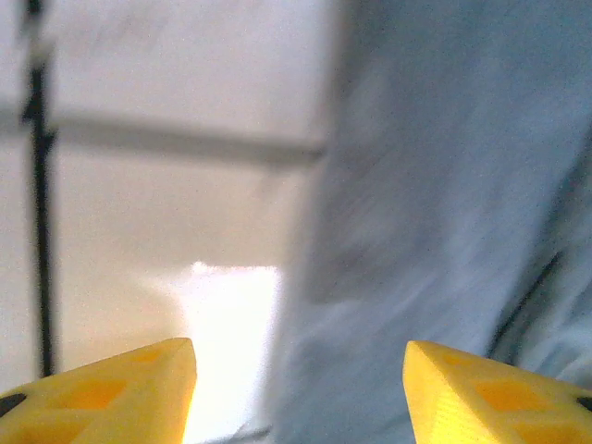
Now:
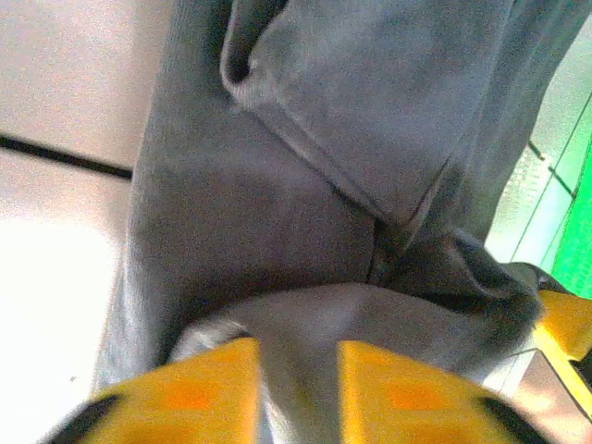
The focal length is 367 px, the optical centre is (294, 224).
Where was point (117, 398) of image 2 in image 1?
on the gripper
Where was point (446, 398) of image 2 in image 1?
on the gripper
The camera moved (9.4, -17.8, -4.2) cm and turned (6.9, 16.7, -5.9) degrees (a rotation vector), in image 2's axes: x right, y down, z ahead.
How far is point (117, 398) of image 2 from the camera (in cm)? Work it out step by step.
Same point in image 1: it moves with the camera, so can't triangulate
Depth by eye ≈ 6.3 cm
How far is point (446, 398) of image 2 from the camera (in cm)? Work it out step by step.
Same point in image 1: it moves with the camera, so can't triangulate
Depth by eye ≈ 6.5 cm
